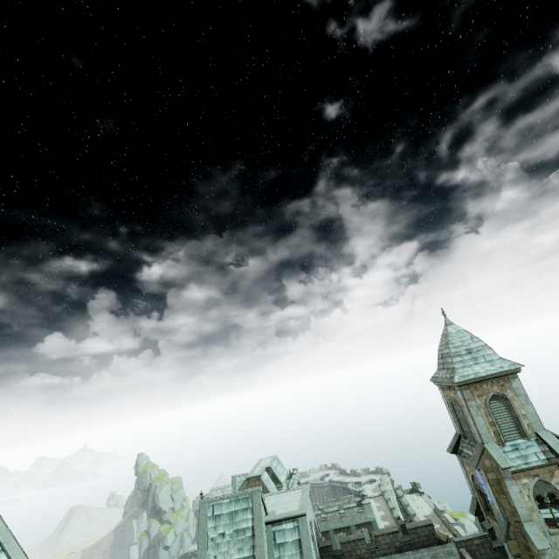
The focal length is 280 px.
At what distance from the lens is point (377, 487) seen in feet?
199

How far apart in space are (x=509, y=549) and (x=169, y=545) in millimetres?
78042

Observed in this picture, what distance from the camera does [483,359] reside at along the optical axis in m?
24.8

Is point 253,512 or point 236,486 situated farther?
point 236,486

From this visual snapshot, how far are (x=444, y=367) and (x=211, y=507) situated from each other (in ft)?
81.3

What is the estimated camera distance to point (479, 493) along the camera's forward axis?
24203 mm

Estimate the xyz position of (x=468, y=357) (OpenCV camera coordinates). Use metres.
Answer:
(16.97, 7.01, 25.08)

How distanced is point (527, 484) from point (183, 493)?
8545 cm

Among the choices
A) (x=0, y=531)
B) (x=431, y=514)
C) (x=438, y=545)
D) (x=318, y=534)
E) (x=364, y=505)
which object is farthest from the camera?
(x=364, y=505)

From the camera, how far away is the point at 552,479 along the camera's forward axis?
67.4ft

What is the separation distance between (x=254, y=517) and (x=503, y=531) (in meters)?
18.8

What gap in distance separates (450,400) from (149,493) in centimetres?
8720

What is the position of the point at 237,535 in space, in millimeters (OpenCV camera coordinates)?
(-3434, 20780, 22656)

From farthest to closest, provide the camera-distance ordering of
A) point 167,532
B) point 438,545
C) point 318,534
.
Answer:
point 167,532 > point 318,534 > point 438,545

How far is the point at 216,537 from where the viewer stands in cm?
2289

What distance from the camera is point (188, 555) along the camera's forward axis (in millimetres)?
66875

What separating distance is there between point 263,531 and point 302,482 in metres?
62.8

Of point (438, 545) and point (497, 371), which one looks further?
point (438, 545)

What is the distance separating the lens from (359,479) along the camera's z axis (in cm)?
6750

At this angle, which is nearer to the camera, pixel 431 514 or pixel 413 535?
pixel 413 535

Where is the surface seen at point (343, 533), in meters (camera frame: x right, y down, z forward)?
(9.38, 37.08, 40.84)

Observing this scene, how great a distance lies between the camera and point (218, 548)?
22406mm

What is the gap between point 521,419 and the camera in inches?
886
